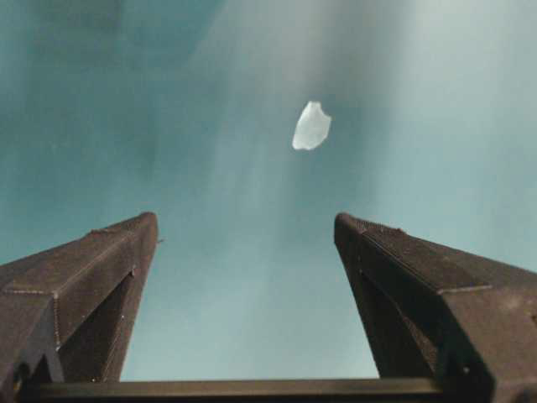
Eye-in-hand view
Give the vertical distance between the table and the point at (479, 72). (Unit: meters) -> 0.000
